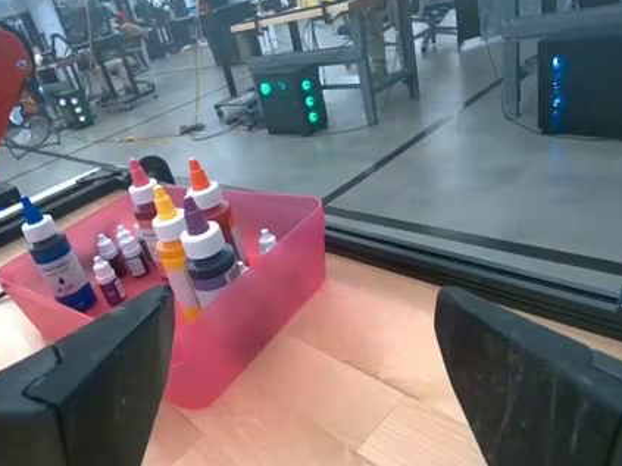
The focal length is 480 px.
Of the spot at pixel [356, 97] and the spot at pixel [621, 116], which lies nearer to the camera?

The spot at pixel [621, 116].

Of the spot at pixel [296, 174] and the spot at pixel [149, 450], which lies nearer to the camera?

The spot at pixel [149, 450].

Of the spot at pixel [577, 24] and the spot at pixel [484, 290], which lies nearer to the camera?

The spot at pixel [484, 290].

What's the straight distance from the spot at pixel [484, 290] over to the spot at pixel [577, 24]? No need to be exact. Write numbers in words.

Eight feet.

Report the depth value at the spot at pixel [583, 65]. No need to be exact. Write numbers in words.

Seven feet.

